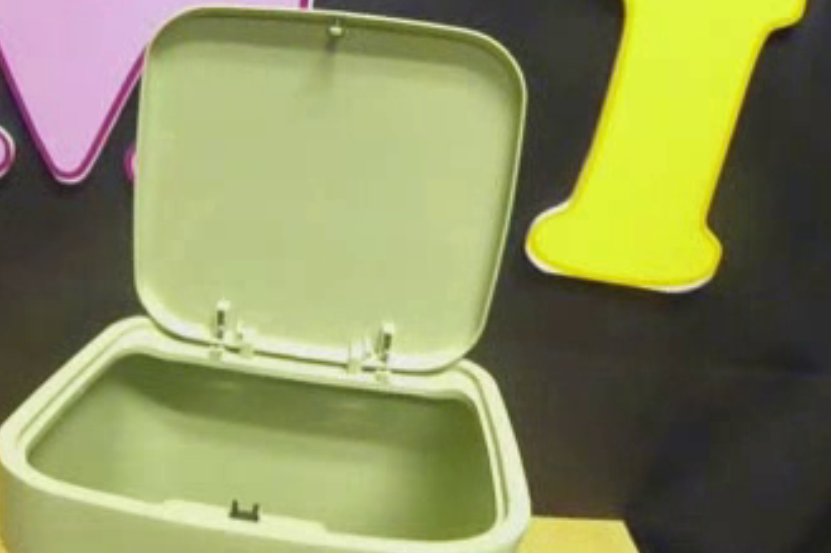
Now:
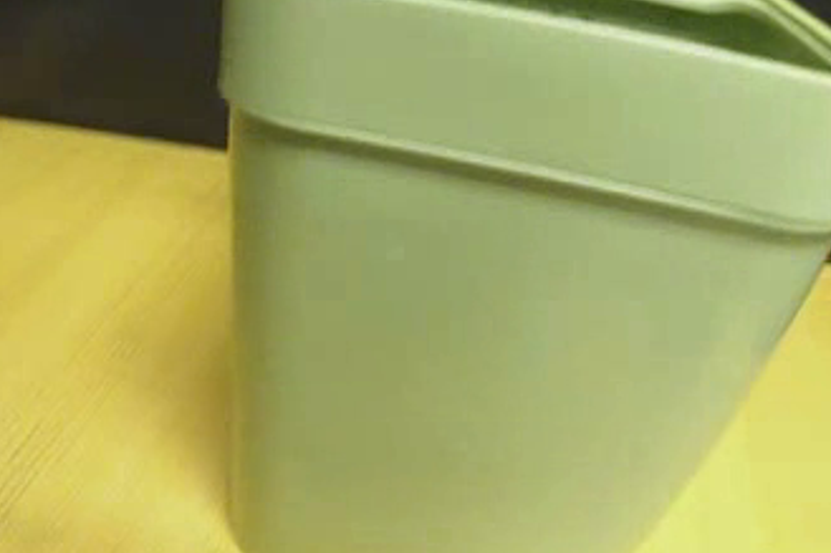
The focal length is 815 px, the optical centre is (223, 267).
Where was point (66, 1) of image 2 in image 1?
out of view
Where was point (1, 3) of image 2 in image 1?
out of view
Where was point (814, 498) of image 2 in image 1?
out of view
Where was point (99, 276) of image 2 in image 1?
out of view
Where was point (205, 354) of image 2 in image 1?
out of view
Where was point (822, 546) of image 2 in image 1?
out of view
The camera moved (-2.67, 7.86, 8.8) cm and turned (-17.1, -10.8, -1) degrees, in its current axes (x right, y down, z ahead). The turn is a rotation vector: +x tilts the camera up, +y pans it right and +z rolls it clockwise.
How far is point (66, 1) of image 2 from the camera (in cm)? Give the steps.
In image 1: out of view, so can't triangulate
Estimated depth ≈ 62.9 cm
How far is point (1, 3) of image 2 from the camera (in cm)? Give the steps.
In image 1: out of view, so can't triangulate
Estimated depth ≈ 64.7 cm
